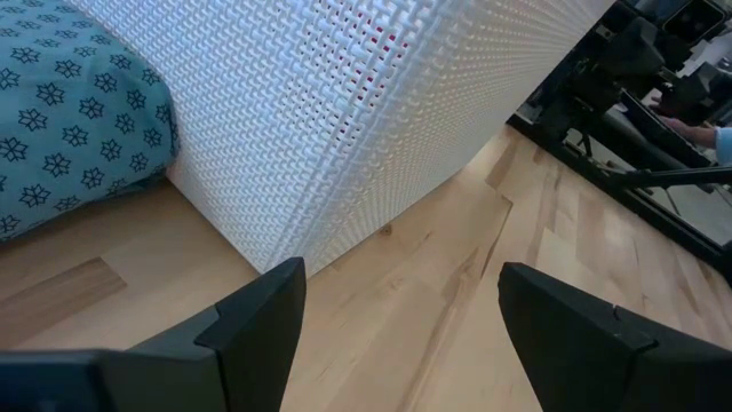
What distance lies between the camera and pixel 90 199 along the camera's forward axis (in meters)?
0.18

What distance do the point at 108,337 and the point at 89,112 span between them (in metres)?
0.10

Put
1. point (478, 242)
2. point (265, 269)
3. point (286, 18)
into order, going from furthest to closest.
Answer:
point (478, 242)
point (265, 269)
point (286, 18)

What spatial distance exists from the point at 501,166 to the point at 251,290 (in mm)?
456

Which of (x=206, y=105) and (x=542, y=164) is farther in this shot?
(x=542, y=164)

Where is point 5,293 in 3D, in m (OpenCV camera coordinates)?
(-0.148, 0.034, 0.149)

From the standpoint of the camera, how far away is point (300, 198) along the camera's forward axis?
0.569 ft

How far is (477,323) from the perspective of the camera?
0.26 m

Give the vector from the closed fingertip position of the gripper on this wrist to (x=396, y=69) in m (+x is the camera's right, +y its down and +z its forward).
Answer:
(0.000, -0.069, 0.023)

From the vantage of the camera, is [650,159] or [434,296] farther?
[650,159]

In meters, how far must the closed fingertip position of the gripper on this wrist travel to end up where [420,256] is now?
0.17

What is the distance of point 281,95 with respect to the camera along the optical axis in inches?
6.18

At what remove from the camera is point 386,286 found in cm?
24.6

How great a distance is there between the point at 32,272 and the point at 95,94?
84 mm

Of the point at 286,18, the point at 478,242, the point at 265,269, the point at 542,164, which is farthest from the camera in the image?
the point at 542,164

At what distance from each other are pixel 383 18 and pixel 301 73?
0.04m

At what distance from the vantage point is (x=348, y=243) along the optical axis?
23.2cm

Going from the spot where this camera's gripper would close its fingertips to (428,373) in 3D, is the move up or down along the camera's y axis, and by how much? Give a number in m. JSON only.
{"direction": "down", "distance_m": 0.075}

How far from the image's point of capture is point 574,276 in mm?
369

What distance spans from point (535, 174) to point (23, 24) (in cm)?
52.9

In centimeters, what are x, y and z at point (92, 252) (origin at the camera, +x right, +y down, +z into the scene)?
(-13.2, 2.0, 17.5)

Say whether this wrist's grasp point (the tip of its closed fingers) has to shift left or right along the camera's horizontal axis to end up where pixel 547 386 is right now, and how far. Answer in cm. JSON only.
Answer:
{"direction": "right", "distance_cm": 3.0}

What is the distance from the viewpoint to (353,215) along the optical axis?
195 mm

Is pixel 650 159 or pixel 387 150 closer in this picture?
pixel 387 150

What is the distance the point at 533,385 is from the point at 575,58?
65.8cm

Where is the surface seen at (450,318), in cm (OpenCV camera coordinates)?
(5.4, 7.3, 24.7)

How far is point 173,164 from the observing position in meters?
0.22
